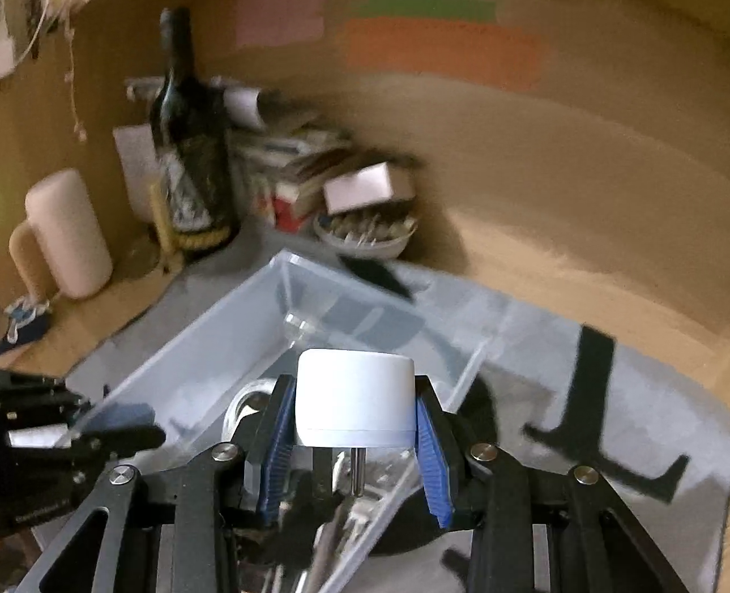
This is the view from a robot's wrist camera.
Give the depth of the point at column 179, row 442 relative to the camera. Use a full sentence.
Measured from the camera, the point at column 179, row 442 is 20.9 cm away.
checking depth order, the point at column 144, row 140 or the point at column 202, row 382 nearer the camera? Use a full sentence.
Checking the point at column 144, row 140 against the point at column 202, row 382, the one with less depth is the point at column 202, row 382.
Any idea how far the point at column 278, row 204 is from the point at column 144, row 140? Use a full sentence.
Measured in 3D, the distance from the point at column 278, row 204 to the point at column 144, row 140 is 20.1 cm.
